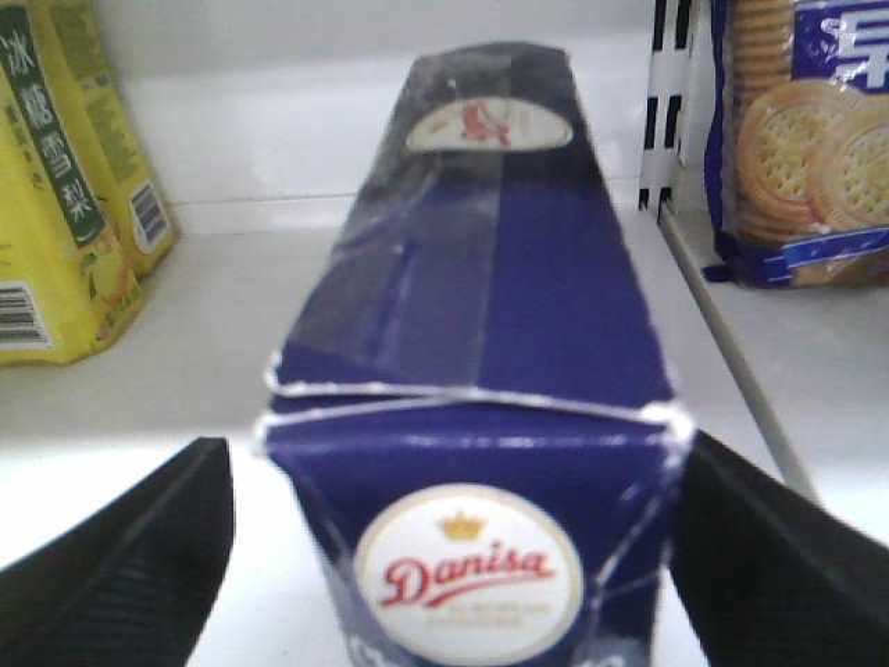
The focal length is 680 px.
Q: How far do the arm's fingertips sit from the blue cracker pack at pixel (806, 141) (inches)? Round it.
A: 8
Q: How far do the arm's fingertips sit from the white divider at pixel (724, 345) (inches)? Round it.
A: 7
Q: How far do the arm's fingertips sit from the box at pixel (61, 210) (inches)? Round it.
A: 9
